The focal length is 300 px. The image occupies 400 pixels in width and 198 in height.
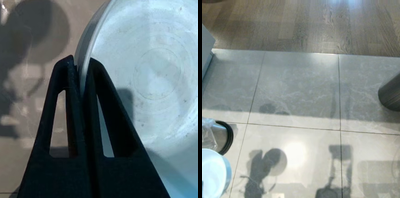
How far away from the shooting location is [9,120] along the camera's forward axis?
65.8 centimetres

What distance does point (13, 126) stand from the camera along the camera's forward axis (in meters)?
0.67

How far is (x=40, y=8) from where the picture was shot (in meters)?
0.62

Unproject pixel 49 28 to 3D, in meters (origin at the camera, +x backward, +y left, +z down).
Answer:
(-0.637, 0.108, -0.157)

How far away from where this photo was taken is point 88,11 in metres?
0.66

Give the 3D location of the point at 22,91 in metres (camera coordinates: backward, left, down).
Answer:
(-0.654, 0.172, -0.017)

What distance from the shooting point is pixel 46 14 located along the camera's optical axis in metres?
0.63

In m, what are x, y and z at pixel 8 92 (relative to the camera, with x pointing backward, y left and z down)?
(-0.641, 0.202, -0.014)

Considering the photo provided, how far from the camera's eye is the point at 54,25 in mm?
640

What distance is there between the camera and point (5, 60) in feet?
2.03

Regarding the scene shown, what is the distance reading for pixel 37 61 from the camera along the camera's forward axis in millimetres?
647

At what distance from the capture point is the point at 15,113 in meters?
0.66
